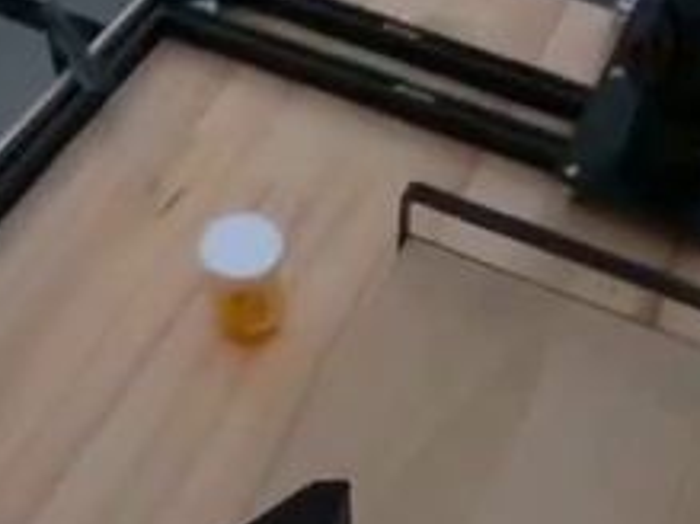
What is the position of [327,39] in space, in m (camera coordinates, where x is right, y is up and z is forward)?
(-0.014, 0.160, 0.778)

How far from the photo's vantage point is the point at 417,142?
2.353ft

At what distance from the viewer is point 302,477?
1.273 ft

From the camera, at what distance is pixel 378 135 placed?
2.364 feet

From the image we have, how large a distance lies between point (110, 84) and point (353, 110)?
0.164 meters

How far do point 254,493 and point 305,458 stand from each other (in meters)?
0.165

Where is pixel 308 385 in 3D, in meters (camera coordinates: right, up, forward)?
(-0.022, -0.071, 0.592)

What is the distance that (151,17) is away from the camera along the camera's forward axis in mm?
772

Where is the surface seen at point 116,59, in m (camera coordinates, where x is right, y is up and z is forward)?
(-0.156, 0.137, 0.744)

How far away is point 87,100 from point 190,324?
19.3cm

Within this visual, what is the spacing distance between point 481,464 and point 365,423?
0.158ft

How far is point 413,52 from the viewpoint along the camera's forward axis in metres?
0.765

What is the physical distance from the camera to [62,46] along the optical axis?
73.2 centimetres

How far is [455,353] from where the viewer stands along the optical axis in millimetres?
427

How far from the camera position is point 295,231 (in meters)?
0.663

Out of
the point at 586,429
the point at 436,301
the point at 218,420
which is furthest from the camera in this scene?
the point at 218,420

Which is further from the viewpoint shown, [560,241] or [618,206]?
[618,206]

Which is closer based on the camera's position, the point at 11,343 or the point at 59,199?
the point at 11,343

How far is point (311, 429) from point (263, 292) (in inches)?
7.26

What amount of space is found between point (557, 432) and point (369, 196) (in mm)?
309

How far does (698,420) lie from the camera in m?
0.410

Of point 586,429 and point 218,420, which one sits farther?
point 218,420

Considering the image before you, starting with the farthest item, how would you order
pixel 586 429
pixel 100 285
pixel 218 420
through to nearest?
pixel 100 285 > pixel 218 420 > pixel 586 429
